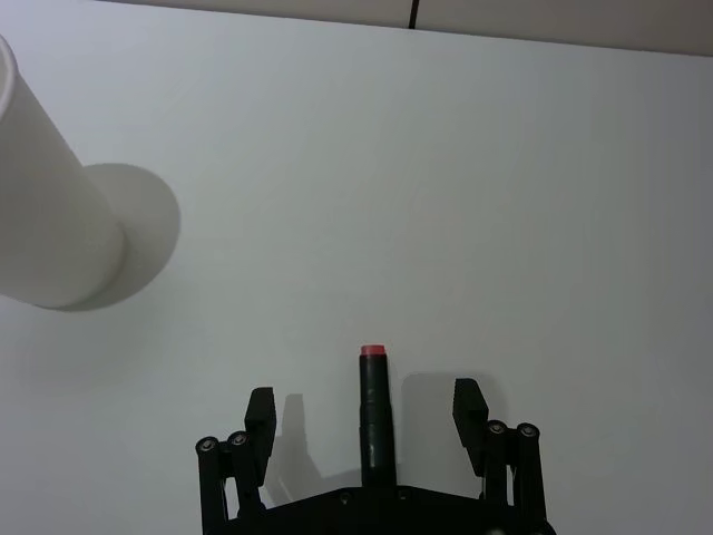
lens-to-point (361, 437) distance (meters): 0.219
point (461, 258) depth from viewpoint (meters): 0.259
real distance point (361, 437) to point (461, 258) (meters): 0.116
